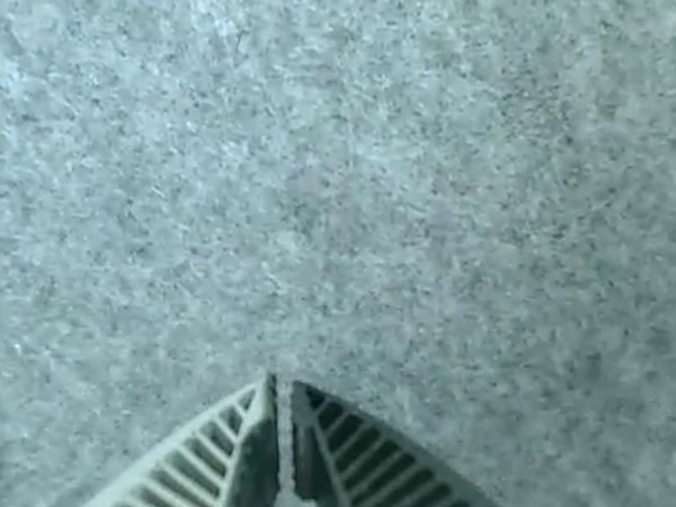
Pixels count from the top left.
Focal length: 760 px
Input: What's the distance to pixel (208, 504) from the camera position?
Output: 9.7 cm
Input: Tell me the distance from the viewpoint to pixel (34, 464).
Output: 15.3 cm
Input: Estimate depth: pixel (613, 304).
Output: 17.2 cm
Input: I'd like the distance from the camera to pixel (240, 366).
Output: 15.9 cm
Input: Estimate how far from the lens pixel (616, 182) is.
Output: 17.2 cm
